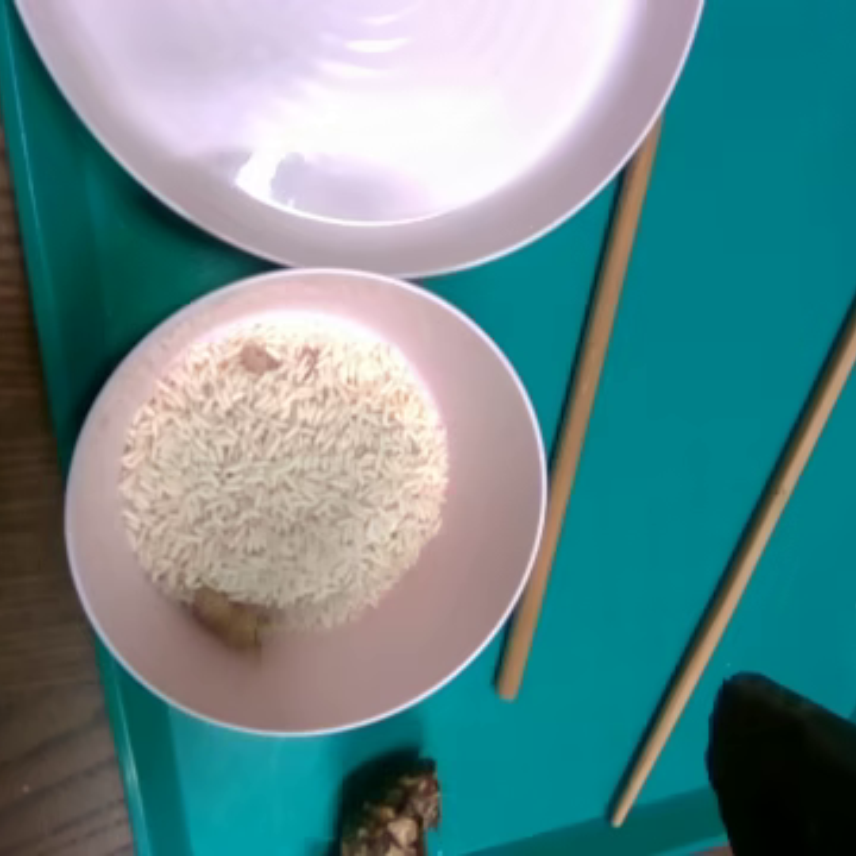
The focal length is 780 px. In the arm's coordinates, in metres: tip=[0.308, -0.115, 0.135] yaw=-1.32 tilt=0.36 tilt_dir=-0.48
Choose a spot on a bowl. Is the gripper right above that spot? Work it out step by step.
Bowl: pixel (329, 678)
Going straight down, the gripper lands at: (232, 473)
Offset right in the picture ≈ 0.024 m
Offset up in the picture ≈ -0.057 m
Picture right, in the arm's axes = (cos(yaw), sin(yaw)) = (cos(-1.32), sin(-1.32)) = (0.248, -0.969)
Picture up, in the arm's axes = (-sin(yaw), cos(yaw)) = (0.969, 0.248)
Move = offset right × picture right + offset up × picture up = 0.024 × (0.248, -0.969) + (-0.057) × (0.969, 0.248) = (-0.049, -0.037) m
New position = tip + move = (0.308, -0.115) + (-0.049, -0.037) = (0.259, -0.152) m
Distance to move = √((-0.049)² + (-0.037)²) = 0.061 m
Lined up (within 0.02 m)? 0.061 ≥ 0.02, so no
